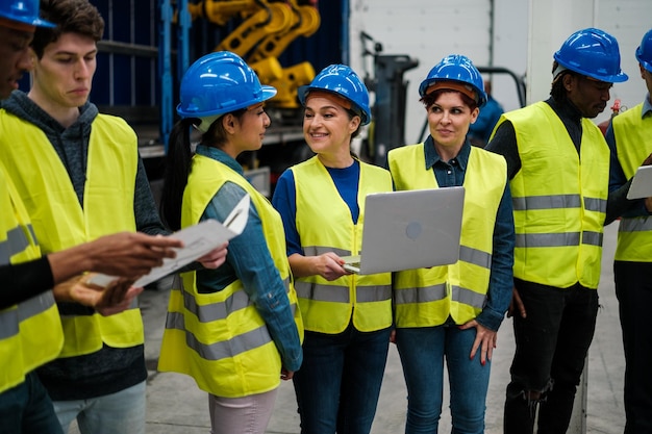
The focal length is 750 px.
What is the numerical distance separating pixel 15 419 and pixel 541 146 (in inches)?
70.7

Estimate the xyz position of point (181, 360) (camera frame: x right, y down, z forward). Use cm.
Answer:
(-39, 39, 203)

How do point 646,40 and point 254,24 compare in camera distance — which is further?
point 254,24

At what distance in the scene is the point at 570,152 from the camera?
2498mm

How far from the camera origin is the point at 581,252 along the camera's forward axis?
8.25 ft

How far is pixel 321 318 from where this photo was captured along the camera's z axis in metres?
2.17

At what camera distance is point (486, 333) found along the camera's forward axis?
2.32 meters

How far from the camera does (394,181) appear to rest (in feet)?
7.79

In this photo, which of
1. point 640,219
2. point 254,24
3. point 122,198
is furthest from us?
point 254,24

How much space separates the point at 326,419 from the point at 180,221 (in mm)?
726

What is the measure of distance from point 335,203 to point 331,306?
0.30 metres

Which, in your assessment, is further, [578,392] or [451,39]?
[451,39]

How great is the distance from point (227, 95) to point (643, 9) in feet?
8.53

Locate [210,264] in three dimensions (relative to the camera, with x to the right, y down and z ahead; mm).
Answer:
(-250, 104, 1632)

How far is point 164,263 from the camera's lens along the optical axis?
52.6 inches

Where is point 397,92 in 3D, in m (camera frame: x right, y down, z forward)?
(0.85, -1.50, 8.99)

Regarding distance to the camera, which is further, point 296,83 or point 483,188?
point 296,83

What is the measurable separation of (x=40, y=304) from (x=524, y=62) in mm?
11555

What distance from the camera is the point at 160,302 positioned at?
541 centimetres

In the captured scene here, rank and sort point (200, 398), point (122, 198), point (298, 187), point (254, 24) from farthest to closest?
point (254, 24)
point (200, 398)
point (298, 187)
point (122, 198)

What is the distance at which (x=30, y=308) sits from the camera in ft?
4.74

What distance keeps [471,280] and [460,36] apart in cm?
1042

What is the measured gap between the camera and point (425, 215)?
204 centimetres
